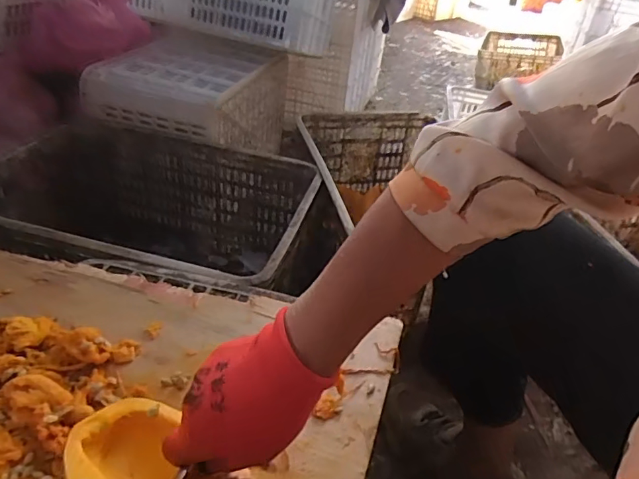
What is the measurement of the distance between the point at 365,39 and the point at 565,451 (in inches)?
48.98

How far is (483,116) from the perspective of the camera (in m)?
0.308

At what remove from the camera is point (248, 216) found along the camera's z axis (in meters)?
0.984

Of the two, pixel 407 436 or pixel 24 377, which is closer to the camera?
pixel 24 377

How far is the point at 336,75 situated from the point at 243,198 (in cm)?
68.3

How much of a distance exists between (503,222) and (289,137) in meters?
1.289

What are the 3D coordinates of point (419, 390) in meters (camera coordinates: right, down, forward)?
(0.163, 0.240, 0.787)

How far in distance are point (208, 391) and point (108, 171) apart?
74.2 centimetres

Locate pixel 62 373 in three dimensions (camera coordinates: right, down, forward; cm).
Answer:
(-24.1, 12.4, 47.7)

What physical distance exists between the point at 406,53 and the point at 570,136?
268.4 centimetres

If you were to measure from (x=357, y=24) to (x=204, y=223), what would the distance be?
810 millimetres

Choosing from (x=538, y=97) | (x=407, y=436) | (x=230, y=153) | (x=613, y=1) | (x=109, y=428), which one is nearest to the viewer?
(x=538, y=97)

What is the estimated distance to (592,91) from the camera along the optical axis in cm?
23.8

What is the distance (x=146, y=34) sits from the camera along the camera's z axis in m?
1.095

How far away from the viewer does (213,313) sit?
0.562 metres

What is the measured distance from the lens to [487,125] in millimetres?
302

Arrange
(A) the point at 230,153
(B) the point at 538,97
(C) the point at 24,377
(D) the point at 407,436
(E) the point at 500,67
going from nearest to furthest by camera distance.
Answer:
(B) the point at 538,97 → (C) the point at 24,377 → (D) the point at 407,436 → (A) the point at 230,153 → (E) the point at 500,67

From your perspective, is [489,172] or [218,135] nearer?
[489,172]

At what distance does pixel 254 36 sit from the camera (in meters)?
1.090

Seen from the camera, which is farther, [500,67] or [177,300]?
[500,67]

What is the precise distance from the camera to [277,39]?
1.109 m

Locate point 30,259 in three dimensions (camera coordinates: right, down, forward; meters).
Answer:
(-0.354, 0.022, 0.613)

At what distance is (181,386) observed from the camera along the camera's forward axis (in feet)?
1.590
